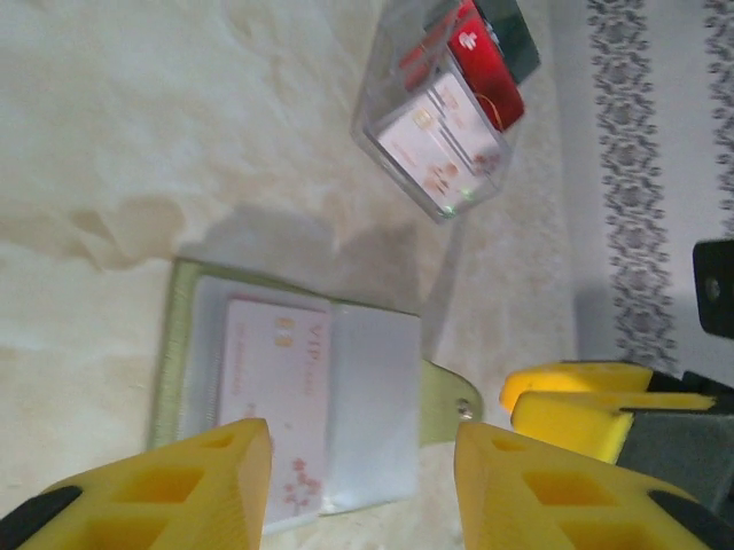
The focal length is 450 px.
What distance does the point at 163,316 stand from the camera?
164 millimetres

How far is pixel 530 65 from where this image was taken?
312 mm

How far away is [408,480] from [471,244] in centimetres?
19.3

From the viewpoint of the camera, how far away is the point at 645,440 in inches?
5.52

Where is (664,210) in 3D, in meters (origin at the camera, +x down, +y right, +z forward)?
(-0.094, 0.418, 0.611)

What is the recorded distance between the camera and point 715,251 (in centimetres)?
18.7

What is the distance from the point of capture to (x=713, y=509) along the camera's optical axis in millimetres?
137

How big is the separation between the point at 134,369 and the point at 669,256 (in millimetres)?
678

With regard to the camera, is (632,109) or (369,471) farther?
(632,109)

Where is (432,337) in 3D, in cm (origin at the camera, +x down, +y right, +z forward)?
(4.1, 5.1, 31.2)

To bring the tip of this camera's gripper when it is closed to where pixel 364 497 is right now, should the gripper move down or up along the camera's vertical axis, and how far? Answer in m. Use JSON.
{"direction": "down", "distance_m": 0.082}

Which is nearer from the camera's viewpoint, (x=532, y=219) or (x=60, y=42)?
(x=60, y=42)

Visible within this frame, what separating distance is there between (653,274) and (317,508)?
0.609 metres

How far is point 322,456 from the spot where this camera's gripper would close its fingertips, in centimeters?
12.2

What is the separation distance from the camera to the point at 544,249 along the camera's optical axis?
0.525 meters

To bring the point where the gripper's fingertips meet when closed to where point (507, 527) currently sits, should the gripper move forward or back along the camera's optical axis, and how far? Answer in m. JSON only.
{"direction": "back", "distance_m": 0.030}

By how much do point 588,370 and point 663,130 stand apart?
1.877ft

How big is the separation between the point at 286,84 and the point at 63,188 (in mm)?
119

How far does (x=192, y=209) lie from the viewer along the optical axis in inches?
6.94

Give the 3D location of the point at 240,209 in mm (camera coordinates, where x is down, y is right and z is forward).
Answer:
(-30, -51, 194)

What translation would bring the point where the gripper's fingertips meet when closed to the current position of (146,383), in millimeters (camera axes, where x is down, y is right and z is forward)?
(3, -76, 64)

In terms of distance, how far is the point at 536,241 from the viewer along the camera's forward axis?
0.505 m

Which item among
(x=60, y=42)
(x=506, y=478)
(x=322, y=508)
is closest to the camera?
(x=506, y=478)

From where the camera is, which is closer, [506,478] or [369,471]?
[506,478]

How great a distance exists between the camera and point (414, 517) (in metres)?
0.278

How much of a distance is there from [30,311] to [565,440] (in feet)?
0.577

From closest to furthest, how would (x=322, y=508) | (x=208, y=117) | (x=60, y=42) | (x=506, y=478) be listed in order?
(x=506, y=478), (x=60, y=42), (x=208, y=117), (x=322, y=508)
